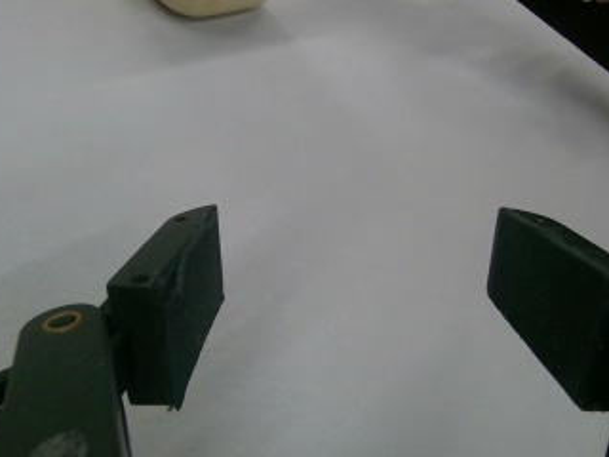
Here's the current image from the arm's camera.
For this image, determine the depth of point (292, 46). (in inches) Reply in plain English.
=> The estimated depth of point (292, 46) from the camera is 10.5 inches.
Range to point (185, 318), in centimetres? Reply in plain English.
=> The range from the camera to point (185, 318) is 7.8 centimetres.
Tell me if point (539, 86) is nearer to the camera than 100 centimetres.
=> Yes.
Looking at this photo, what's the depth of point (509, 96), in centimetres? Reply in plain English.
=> The estimated depth of point (509, 96) from the camera is 35.0 centimetres.
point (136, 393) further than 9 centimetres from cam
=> No.
